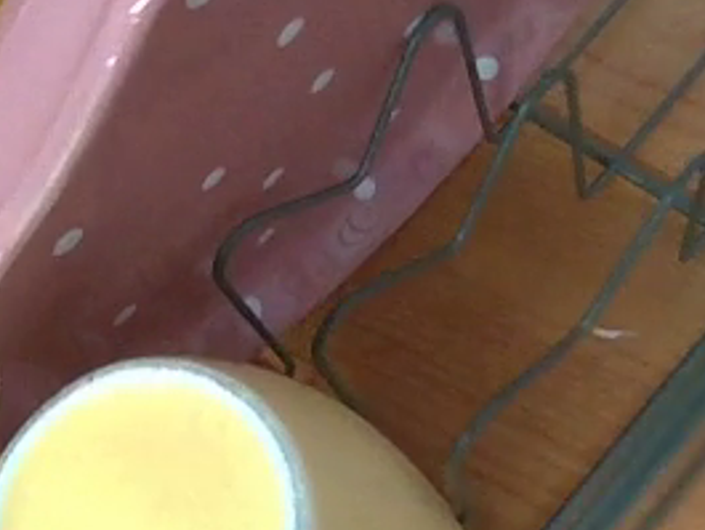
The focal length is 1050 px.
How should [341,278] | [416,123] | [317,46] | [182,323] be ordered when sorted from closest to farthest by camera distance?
[317,46]
[182,323]
[416,123]
[341,278]

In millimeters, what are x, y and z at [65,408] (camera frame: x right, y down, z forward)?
(-47, 23, 167)

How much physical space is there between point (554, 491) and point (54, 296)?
0.458 ft

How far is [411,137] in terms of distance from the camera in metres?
0.261

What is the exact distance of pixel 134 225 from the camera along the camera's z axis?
0.186m

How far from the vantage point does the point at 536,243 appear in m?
0.283

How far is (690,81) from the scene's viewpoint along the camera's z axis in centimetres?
28.7

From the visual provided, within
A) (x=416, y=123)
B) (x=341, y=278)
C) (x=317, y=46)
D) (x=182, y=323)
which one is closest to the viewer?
(x=317, y=46)

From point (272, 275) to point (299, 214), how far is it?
0.021 meters

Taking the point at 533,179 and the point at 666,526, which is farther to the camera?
the point at 533,179

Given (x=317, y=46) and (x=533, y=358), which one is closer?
(x=317, y=46)

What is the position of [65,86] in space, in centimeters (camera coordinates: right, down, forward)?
(-3.3, -2.0, 11.8)

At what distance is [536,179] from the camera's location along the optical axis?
0.290 meters

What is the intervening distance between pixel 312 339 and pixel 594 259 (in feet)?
0.258

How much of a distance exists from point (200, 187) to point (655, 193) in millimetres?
135

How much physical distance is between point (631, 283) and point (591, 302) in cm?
1.2

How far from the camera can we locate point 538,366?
26.7cm

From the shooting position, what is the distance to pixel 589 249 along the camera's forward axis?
279mm

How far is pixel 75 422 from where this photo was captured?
165 millimetres

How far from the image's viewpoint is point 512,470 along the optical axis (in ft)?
0.862

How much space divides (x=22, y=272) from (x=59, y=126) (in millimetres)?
32

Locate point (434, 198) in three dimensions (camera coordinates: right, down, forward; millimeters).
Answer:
(23, -19, 295)
